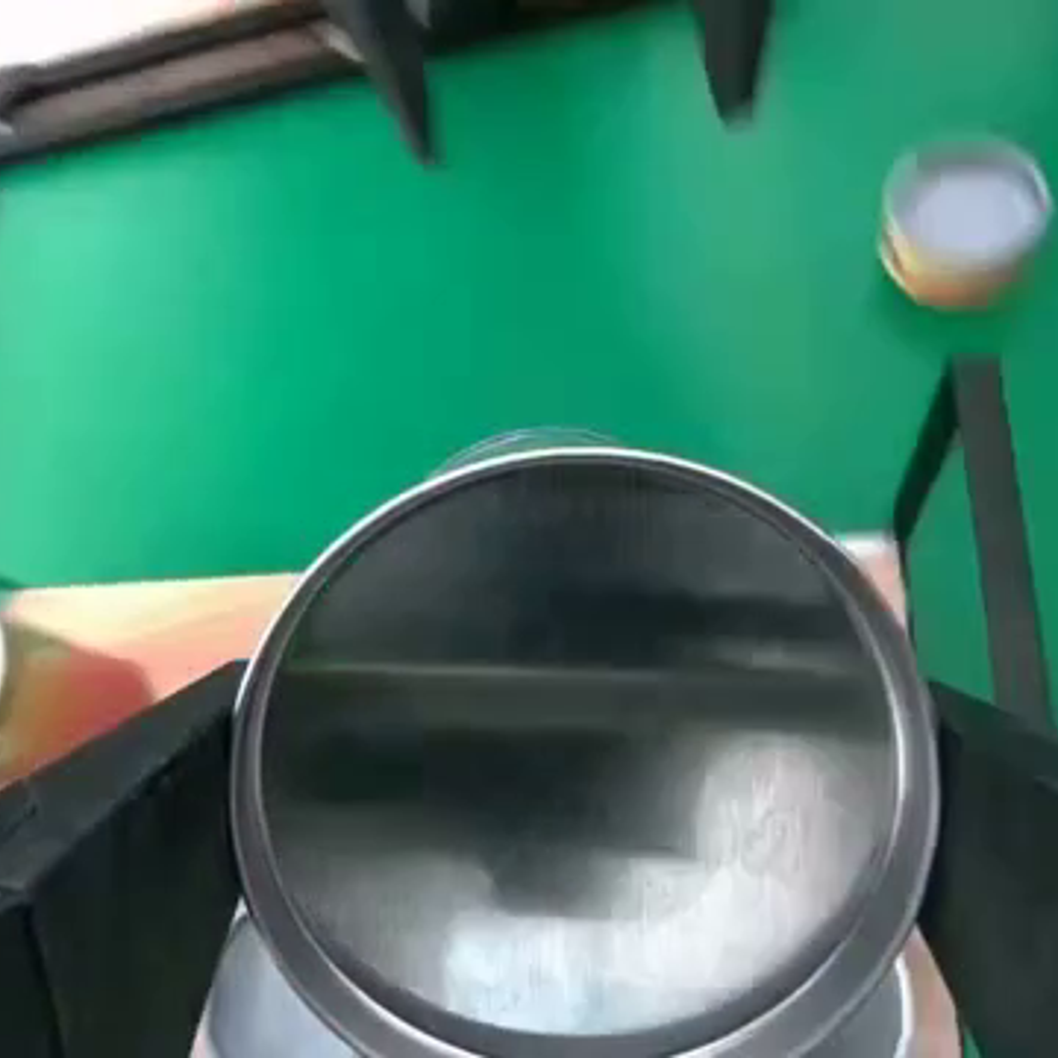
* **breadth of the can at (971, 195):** 6.6 cm
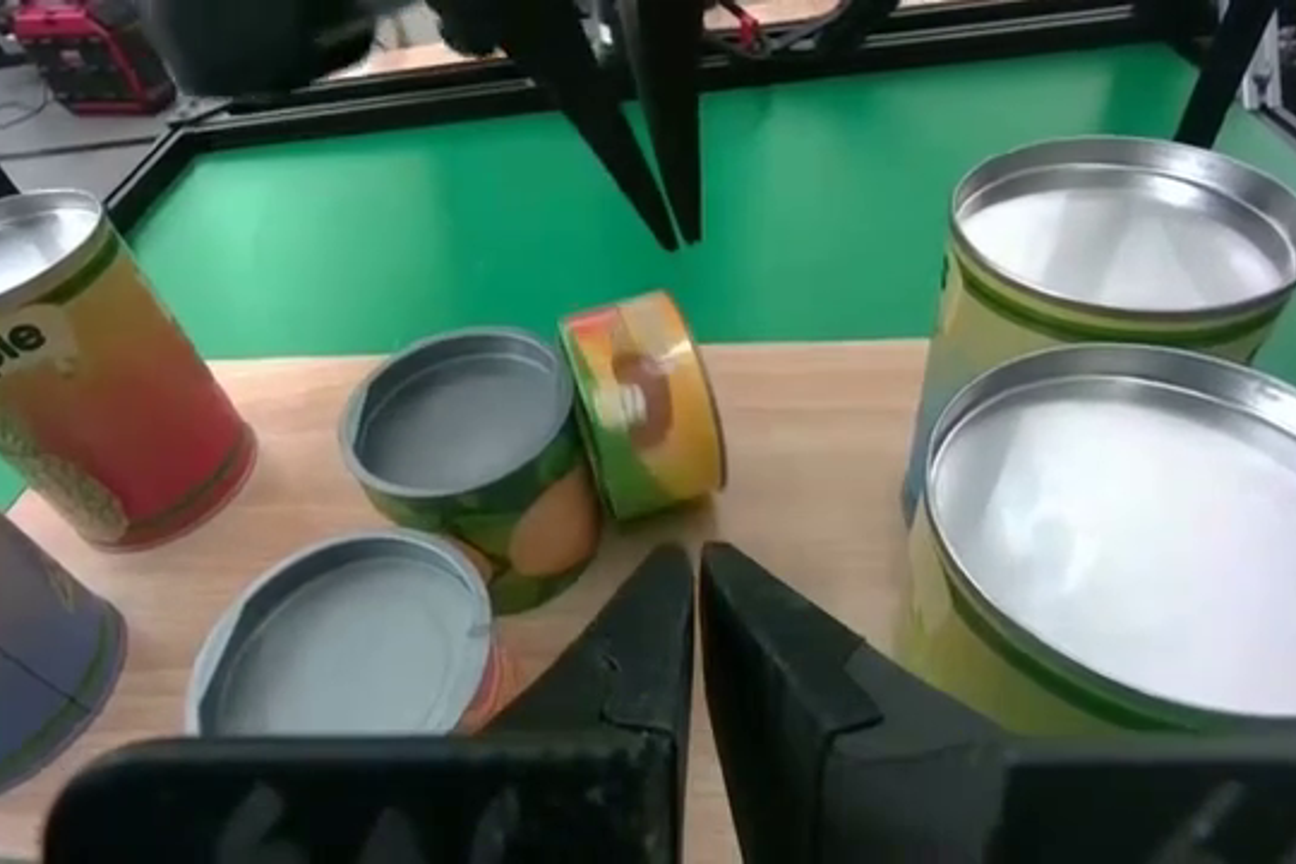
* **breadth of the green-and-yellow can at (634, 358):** 3.3 cm
